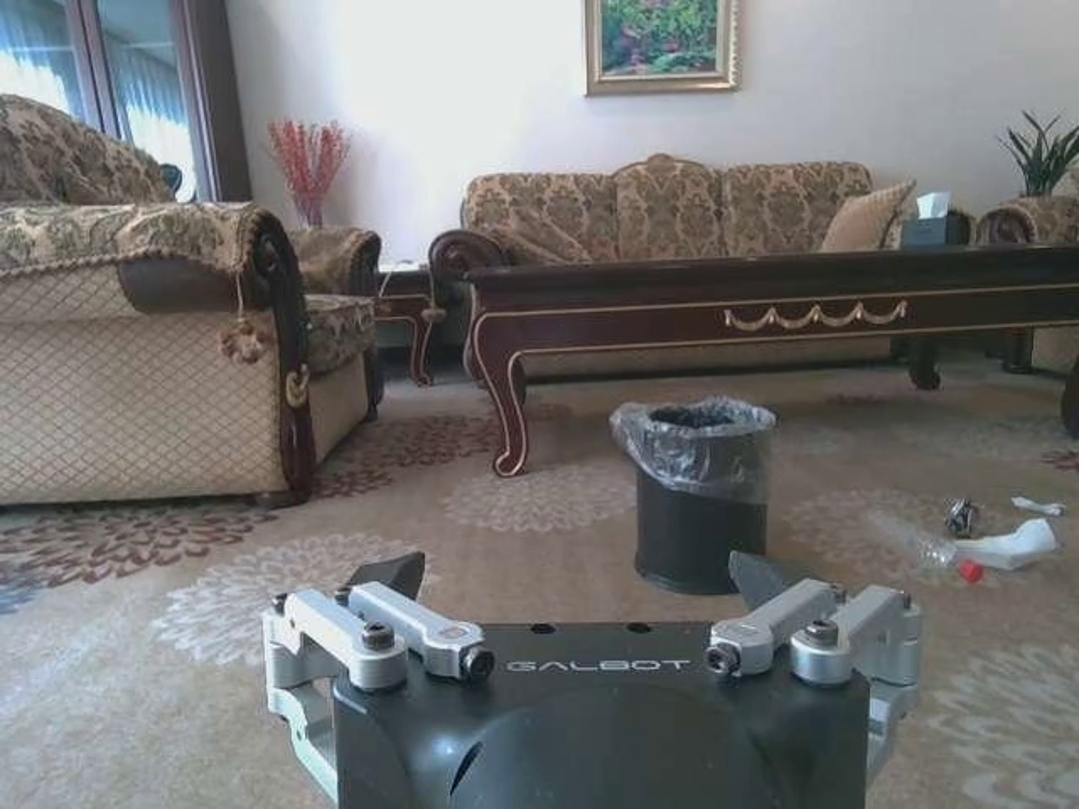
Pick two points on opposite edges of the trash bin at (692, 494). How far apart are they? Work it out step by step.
True span ~ 33.4 cm
Edge pixels: (692, 403), (692, 592)
Apparent span = 592 - 403 = 189 px
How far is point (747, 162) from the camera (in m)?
3.56
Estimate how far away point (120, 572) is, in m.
1.21
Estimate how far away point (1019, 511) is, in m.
1.30
